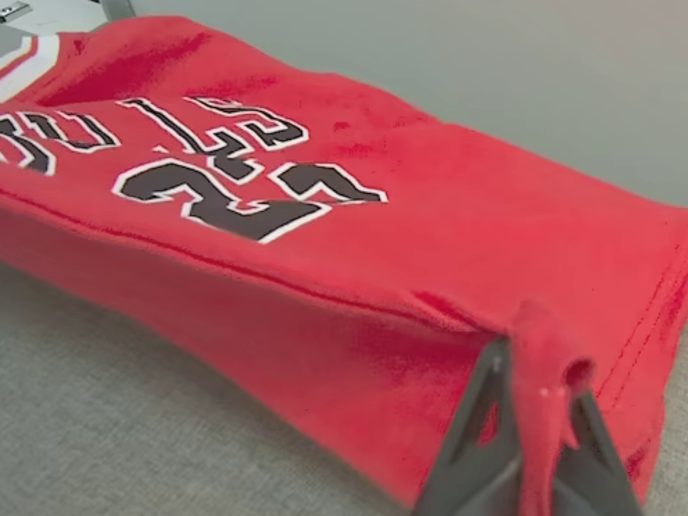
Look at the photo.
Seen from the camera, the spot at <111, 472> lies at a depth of 23.3 cm.
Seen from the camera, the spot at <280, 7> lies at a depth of 65.3 cm.
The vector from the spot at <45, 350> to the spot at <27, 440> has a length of 3.8 cm.
